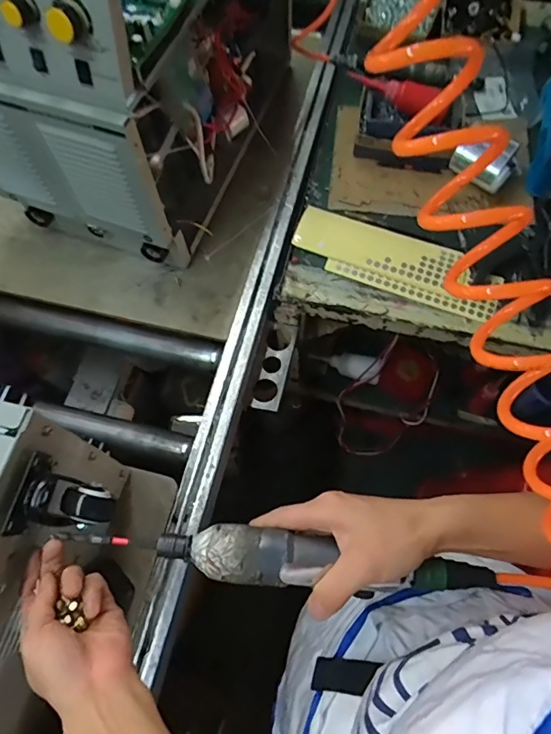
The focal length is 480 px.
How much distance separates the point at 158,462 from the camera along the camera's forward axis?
0.674 metres

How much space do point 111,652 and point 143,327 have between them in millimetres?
479

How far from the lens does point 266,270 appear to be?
768 mm

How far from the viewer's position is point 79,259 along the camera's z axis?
783mm

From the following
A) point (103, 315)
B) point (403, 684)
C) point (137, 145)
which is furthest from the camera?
point (103, 315)

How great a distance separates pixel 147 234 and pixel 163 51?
0.706 feet

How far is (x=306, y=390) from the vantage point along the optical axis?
3.589ft

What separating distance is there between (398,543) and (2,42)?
58.5 centimetres

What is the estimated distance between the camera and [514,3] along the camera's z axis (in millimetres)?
946

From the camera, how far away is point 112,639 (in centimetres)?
37.6

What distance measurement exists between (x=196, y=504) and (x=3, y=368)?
2.800 feet

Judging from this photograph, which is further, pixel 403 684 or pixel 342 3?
pixel 342 3

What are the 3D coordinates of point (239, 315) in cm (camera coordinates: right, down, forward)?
(-5.4, -7.8, 73.3)

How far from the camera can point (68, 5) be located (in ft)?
1.373

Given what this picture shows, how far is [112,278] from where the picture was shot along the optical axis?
2.520 ft

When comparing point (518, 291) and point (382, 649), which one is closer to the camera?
point (518, 291)

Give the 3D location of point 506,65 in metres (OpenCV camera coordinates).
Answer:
(0.424, -0.554, 0.884)

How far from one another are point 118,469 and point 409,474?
79.0cm

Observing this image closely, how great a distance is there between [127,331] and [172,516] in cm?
29.2

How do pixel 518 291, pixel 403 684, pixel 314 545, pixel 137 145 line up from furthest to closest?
1. pixel 137 145
2. pixel 314 545
3. pixel 403 684
4. pixel 518 291

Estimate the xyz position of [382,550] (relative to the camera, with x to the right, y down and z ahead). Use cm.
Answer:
(7.4, 12.7, 33.3)

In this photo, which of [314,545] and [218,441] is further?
[218,441]

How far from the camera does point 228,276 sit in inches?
30.31
